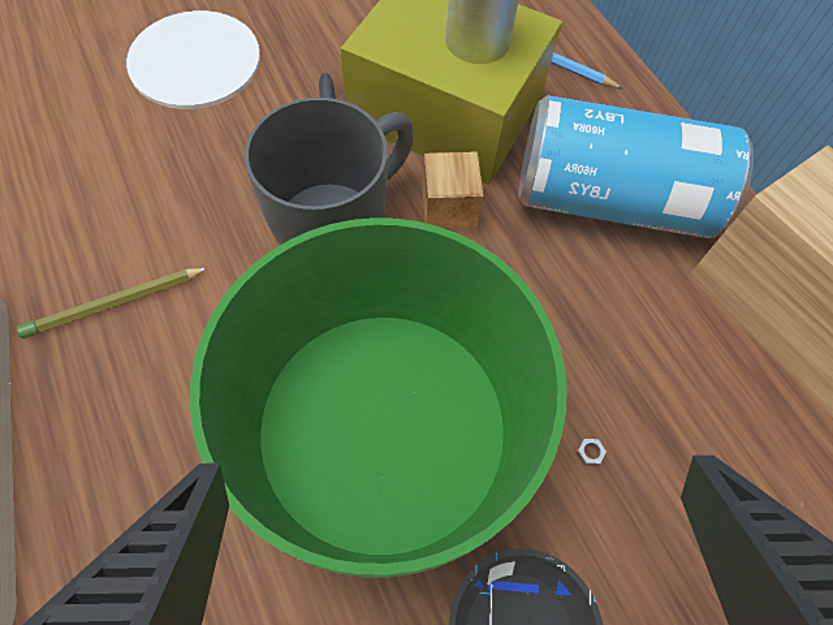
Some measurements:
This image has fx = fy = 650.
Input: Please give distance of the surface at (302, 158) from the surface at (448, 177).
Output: Approx. 0.090 metres.
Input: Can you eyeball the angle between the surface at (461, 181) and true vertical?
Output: Approx. 90 deg.
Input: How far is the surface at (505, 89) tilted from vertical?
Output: Approx. 90 deg.
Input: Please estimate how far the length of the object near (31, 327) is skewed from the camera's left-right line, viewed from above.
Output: Approx. 24 deg.
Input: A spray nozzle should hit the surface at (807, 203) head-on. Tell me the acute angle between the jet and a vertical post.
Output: Approx. 0 deg.
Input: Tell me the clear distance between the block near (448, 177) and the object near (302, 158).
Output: Approx. 0.009 metres.
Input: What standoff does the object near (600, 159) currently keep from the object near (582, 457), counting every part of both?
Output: Approx. 0.132 metres.
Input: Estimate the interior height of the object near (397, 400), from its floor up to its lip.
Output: Approx. 0.080 metres.
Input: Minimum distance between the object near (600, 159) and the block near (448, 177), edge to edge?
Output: Approx. 0.024 metres.
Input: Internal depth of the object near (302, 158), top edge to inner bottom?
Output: Approx. 0.069 metres.
